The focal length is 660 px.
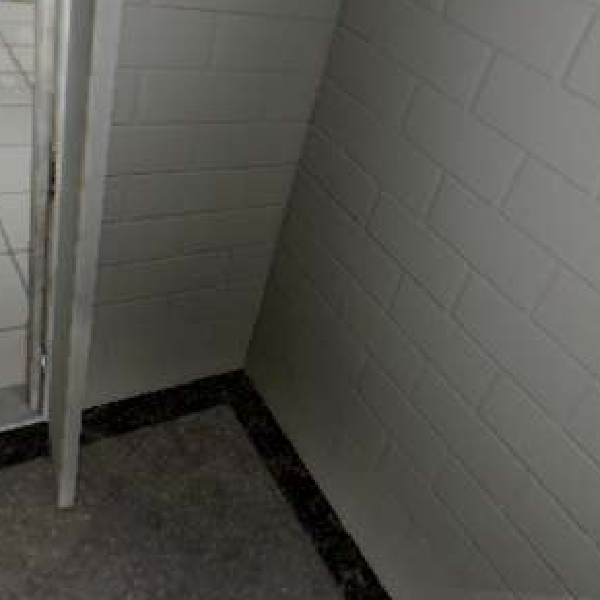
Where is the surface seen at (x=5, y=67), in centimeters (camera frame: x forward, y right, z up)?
(453, -206, 165)

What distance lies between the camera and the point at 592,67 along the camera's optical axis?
4.29 ft

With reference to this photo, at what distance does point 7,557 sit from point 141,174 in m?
1.20

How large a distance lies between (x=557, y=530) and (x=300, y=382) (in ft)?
3.61

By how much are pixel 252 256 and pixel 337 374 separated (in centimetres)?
54

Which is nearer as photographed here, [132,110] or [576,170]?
[576,170]

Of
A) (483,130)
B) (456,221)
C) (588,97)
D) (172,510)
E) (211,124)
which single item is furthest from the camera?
(172,510)

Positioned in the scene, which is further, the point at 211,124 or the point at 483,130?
the point at 211,124

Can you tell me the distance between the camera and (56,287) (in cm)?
203

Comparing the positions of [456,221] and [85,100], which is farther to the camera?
[456,221]

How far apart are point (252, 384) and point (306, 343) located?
1.64ft

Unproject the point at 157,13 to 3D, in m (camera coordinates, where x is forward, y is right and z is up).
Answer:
(1.65, -0.37, 0.75)

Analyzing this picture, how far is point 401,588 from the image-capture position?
2190 mm

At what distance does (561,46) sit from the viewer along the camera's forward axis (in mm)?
1356

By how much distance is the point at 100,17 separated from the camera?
4.02ft

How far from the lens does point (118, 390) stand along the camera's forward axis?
2.55 meters

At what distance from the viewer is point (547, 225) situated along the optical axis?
4.84 feet

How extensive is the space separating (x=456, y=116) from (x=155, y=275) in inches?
45.2

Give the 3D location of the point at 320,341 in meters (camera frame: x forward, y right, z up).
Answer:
(2.33, 0.08, -0.13)

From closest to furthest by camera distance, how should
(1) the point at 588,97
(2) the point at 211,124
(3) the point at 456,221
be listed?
(1) the point at 588,97 < (3) the point at 456,221 < (2) the point at 211,124

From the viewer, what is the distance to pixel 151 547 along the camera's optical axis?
2.18 metres

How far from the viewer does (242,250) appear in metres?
2.40

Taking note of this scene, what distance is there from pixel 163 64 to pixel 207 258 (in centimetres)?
76
